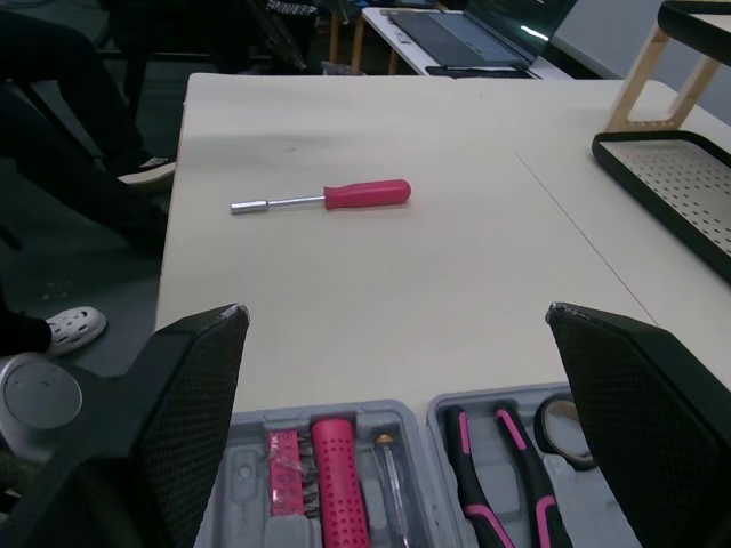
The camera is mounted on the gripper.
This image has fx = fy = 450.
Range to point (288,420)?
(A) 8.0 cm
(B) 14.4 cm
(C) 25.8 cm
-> C
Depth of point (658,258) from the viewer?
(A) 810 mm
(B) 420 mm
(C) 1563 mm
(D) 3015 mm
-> B
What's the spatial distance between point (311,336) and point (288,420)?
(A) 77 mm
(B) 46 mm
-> A
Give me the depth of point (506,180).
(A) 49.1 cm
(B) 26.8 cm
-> A
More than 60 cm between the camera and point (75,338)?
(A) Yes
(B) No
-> A
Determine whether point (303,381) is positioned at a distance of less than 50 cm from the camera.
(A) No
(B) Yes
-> B
